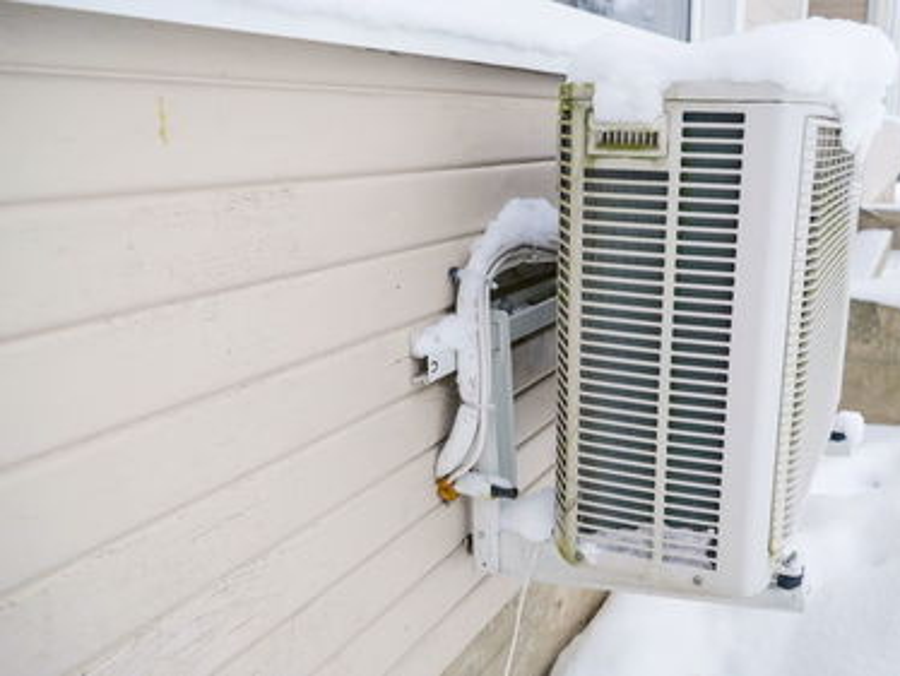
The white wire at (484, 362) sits 1.28 meters from the camera.
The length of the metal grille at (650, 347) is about 0.48 meters.
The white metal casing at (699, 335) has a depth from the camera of 1.13 meters.
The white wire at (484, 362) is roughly 0.02 meters across.
